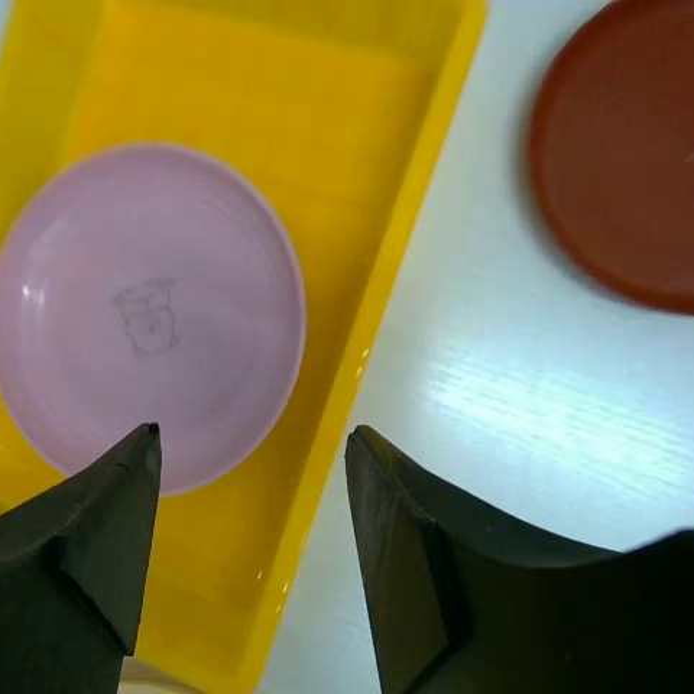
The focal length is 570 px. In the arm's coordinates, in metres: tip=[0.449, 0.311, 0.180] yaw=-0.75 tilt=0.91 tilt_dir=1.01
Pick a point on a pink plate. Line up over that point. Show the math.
Pink plate: at (148, 289)
Spot straight below the gripper: (318, 407)
Error right in the picture ≈ -0.107 m
Error up in the picture ≈ 0.067 m
Picture right, in the arm's axes = (cos(yaw), sin(yaw)) = (cos(-0.75), sin(-0.75)) = (0.732, -0.682)
Picture up, in the arm's axes = (-sin(yaw), cos(yaw)) = (0.682, 0.732)
Move = error right × picture right + error up × picture up = -0.107 × (0.732, -0.682) + 0.067 × (0.682, 0.732) = (-0.033, 0.122) m
New position = tip + move = (0.449, 0.311) + (-0.033, 0.122) = (0.416, 0.433) m
Distance to move = √((-0.033)² + 0.122²) = 0.126 m
Lined up before the move (within 0.02 m)? 0.126 ≥ 0.02, so no
